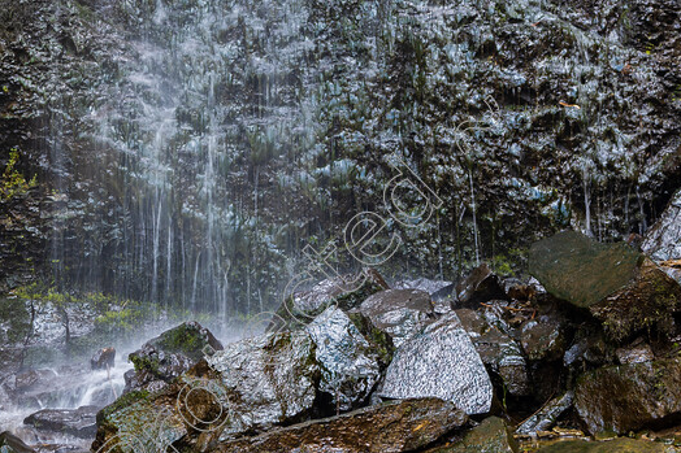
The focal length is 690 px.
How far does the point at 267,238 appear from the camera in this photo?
741 centimetres

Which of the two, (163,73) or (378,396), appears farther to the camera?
(163,73)

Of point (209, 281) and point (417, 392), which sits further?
point (209, 281)

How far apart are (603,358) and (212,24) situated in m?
5.34

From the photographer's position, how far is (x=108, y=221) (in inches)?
287

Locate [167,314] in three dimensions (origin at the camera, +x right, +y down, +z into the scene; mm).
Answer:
(-1903, 969, 7409)

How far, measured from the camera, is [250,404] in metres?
4.15

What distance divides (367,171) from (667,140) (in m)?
2.89

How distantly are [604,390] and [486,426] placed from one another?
2.45 ft

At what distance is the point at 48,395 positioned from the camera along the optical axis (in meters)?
6.00

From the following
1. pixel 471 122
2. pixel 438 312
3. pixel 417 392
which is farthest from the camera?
pixel 471 122

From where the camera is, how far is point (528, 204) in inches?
273

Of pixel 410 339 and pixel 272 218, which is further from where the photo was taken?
pixel 272 218

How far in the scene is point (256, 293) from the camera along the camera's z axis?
744cm

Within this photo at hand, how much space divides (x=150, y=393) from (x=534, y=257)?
2.92 m

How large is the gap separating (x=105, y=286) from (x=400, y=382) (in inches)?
167

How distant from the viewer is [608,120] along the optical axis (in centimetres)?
695

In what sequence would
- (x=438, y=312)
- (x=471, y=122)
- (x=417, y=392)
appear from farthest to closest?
1. (x=471, y=122)
2. (x=438, y=312)
3. (x=417, y=392)

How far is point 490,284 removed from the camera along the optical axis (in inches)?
236

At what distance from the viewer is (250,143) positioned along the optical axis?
7327 millimetres

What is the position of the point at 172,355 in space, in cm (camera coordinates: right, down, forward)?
(-140, 107, 562)

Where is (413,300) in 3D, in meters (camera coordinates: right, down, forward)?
(0.58, 0.60, 5.69)

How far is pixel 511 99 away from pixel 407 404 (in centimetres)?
410
